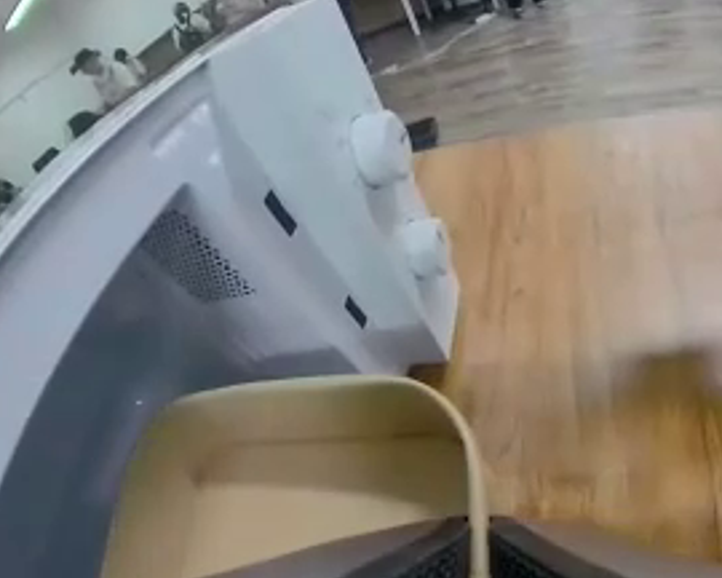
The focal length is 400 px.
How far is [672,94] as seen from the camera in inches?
60.75

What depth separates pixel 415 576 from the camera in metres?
0.08

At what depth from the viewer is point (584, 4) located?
295.7 centimetres

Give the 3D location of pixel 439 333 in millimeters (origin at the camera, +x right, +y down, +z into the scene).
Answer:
(56, 32, 285)

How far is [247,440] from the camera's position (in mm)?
176

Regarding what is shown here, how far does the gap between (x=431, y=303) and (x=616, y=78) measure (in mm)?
2400

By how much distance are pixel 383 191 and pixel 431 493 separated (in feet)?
0.53

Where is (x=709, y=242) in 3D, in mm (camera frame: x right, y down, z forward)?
(284, -47, 255)

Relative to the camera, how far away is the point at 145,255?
0.21 m

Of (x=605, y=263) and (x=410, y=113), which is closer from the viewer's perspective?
(x=605, y=263)

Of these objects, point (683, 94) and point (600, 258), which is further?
point (683, 94)

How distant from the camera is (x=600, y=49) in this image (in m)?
2.18

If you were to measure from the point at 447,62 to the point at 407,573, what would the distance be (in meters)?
3.56

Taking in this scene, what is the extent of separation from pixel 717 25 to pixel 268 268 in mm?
3464

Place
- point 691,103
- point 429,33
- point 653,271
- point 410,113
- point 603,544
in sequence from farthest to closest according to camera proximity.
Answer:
1. point 429,33
2. point 410,113
3. point 691,103
4. point 653,271
5. point 603,544

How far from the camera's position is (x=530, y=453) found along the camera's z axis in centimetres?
23.1

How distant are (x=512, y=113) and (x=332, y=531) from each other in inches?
91.40

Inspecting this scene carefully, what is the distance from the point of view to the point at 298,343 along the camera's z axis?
0.24 meters

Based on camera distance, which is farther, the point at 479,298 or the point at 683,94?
the point at 683,94

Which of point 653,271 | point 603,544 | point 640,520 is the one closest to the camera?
point 603,544

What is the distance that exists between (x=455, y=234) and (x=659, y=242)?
0.20 metres

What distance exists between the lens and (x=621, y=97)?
5.621 ft

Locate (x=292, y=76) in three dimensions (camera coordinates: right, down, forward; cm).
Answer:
(-3.3, -9.4, 17.7)
